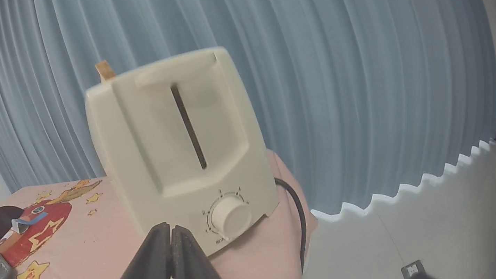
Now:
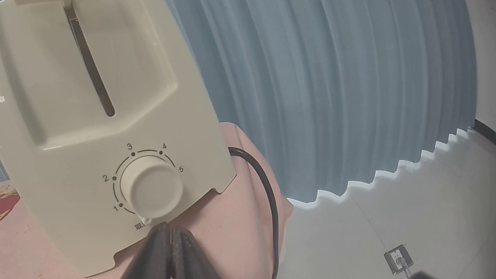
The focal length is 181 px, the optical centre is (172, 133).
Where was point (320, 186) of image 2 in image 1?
[345, 198]
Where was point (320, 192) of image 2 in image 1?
[344, 204]
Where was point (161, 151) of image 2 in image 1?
[237, 192]
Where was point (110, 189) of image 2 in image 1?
[205, 219]
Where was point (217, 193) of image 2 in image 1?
[266, 216]
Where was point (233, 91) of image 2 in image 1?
[264, 105]
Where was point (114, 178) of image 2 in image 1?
[208, 212]
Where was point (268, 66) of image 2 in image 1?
[298, 81]
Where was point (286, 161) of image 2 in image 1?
[313, 174]
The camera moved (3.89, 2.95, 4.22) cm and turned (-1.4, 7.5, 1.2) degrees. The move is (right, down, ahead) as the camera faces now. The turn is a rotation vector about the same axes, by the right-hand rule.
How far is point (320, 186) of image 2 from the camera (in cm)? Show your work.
Match in image 1: (345, 198)
Lens distortion: too large to triangulate
Depth by eye ≈ 79.0 cm
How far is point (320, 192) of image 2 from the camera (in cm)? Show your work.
Match in image 1: (344, 204)
Lens distortion: too large to triangulate
Depth by eye ≈ 81.6 cm
